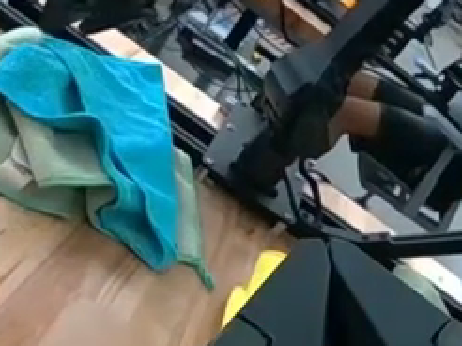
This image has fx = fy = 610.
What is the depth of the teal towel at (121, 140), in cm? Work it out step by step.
True span ≈ 19.3 cm
Endpoints: (41, 39), (177, 210)
Span in pixels = √((177 − 41)² + (210 − 39)²) = 218 px
Depth = focal length × true span / span in pixels = 610 × 19.3 / 218 = 54.0 cm
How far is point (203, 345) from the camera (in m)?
0.478
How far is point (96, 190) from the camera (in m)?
0.496
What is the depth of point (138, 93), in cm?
64.6
